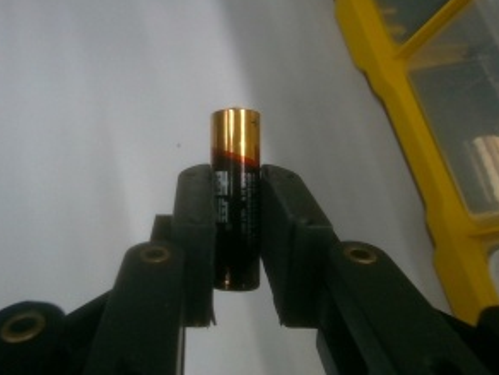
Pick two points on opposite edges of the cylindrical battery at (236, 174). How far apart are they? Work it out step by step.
Physical span ≈ 4.2 cm
Endpoints: (236, 108), (236, 290)
Span in the image = 290 - 108 = 182 px
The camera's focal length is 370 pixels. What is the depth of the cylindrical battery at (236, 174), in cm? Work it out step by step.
Depth = focal length × physical span / span in the image = 370 × 4.2 / 182 = 8.5 cm
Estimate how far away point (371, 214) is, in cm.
23.6
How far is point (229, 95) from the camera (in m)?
0.246
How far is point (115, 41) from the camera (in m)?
0.244
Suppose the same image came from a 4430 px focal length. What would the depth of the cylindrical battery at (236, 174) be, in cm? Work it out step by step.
Depth = focal length × physical span / span in the image = 4430 × 4.2 / 182 = 102.2 cm
